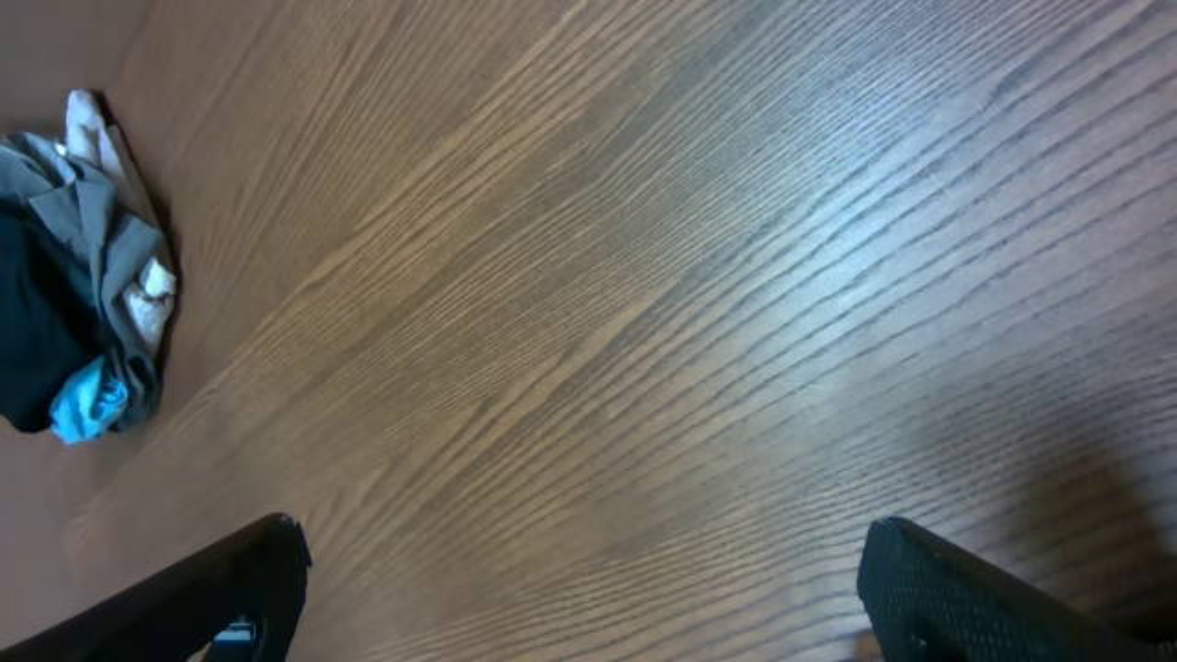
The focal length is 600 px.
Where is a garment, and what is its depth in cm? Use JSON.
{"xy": [87, 407], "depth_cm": 57.8}
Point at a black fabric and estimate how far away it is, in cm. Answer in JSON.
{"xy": [50, 342], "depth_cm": 54.2}
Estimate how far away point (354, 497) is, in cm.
46.5
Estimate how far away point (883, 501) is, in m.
0.26
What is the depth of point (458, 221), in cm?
38.9
